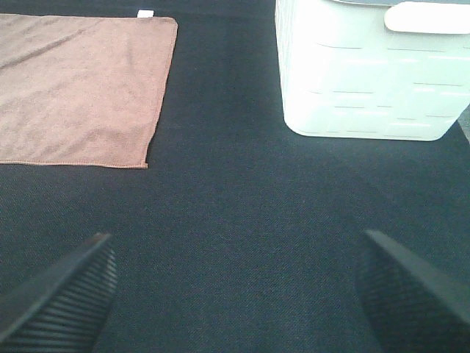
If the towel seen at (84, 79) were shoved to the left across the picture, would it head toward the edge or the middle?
the edge
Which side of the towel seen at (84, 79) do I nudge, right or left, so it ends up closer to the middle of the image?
left
